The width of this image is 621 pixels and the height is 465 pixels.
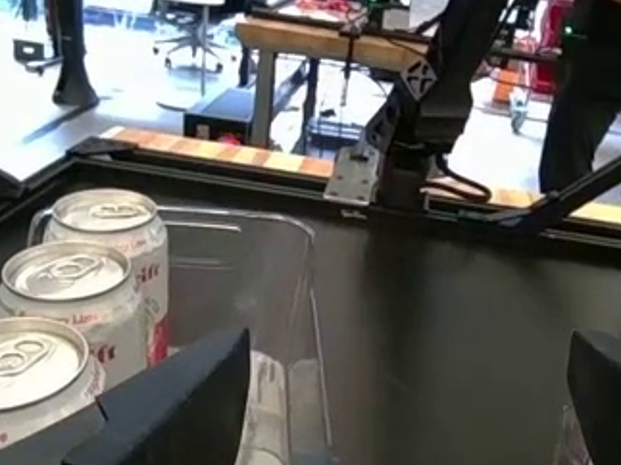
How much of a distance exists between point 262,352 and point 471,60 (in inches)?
13.15

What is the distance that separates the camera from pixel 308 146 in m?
2.843

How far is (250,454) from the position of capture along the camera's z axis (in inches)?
14.68

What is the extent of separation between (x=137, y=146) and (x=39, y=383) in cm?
59.5

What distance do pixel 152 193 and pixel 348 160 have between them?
0.753 ft

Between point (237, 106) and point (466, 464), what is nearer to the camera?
point (466, 464)

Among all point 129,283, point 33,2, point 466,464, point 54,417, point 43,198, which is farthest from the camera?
point 33,2

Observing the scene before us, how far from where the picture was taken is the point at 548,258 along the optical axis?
2.159ft

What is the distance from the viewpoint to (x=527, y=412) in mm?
431

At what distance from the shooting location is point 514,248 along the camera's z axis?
2.194ft

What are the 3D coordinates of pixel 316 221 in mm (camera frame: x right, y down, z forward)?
(8, -11, 680)

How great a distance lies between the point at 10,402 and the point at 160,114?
3456 mm

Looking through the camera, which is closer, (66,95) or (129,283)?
(129,283)

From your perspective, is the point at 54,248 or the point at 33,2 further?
the point at 33,2

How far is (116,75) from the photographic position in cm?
399.8

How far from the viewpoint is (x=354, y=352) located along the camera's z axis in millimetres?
479

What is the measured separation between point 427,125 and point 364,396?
1.017ft

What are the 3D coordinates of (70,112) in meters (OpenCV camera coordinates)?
(-1.293, -0.648, 3.484)

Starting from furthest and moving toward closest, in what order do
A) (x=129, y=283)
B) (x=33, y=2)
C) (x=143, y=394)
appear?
(x=33, y=2) → (x=129, y=283) → (x=143, y=394)

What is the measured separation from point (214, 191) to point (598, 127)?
176.4 cm

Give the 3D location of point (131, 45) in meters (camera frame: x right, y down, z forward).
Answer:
(-1.139, -1.203, 4.121)

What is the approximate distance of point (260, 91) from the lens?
2.044 metres

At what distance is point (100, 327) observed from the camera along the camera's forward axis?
0.925 feet
